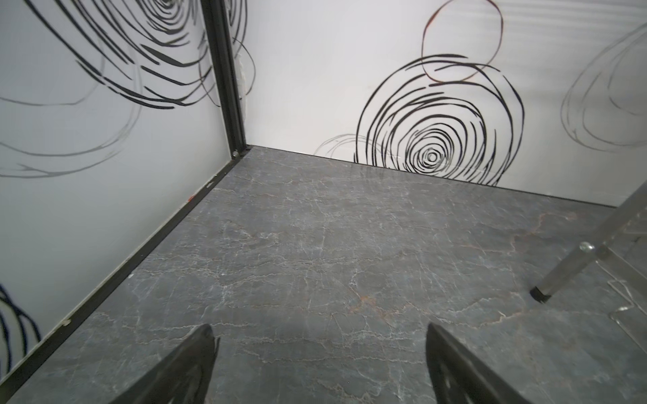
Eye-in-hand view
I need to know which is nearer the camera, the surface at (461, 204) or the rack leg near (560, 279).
rack leg near (560, 279)
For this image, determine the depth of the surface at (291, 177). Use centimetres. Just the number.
42.0
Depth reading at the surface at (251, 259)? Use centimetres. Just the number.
27.6
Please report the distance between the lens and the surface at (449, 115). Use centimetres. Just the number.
44.0
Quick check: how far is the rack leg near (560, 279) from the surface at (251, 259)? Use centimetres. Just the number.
34.3
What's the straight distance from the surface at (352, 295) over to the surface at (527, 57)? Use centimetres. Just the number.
45.1
